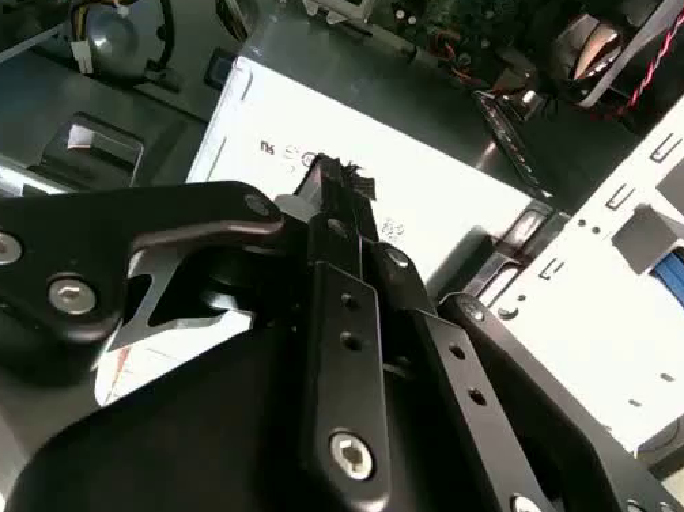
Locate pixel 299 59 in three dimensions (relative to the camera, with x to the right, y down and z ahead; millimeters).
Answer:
(-17, -80, 214)

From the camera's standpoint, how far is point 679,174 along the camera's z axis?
1.195ft

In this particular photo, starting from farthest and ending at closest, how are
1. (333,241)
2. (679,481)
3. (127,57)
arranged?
(679,481)
(127,57)
(333,241)

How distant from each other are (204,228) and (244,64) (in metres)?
0.11

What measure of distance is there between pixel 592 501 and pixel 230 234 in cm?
7.5

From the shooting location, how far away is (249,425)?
0.07 metres

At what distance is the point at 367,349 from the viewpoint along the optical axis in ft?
0.28

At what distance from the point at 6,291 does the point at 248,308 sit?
0.05 meters

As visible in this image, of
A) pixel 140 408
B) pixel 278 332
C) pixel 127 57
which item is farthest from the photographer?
pixel 127 57

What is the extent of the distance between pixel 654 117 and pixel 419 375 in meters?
0.15

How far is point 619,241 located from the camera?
16.15 inches

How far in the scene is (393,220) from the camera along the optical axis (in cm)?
22.5

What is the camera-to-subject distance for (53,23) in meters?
0.29

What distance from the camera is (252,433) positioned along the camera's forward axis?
2.75 inches

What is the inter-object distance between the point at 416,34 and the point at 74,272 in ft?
0.93

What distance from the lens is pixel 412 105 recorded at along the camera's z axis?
242 millimetres

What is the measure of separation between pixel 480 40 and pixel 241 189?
0.818 feet

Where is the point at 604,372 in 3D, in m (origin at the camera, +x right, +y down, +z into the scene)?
(0.236, 0.105, 0.504)

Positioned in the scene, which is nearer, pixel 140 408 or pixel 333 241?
pixel 140 408

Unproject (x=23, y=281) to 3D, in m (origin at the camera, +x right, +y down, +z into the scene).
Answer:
(-0.041, 0.003, 0.067)

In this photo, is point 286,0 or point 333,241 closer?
point 333,241

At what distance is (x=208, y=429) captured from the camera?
0.220ft

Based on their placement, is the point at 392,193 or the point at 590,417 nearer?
the point at 590,417
